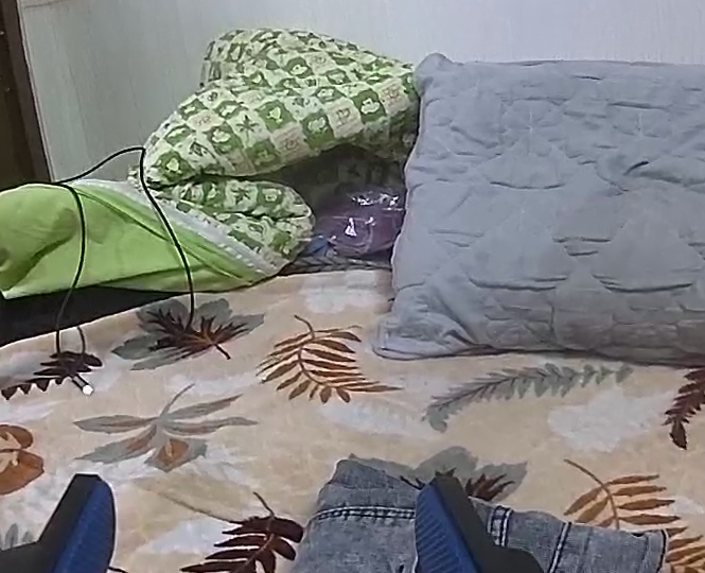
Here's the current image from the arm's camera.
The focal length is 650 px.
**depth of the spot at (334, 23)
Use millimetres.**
1096

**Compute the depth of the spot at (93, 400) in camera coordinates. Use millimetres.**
654

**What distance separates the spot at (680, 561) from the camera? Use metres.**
0.407

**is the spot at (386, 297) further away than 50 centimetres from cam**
yes

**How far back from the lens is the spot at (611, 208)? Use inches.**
25.9

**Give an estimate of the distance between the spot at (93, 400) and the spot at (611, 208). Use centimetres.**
59.3

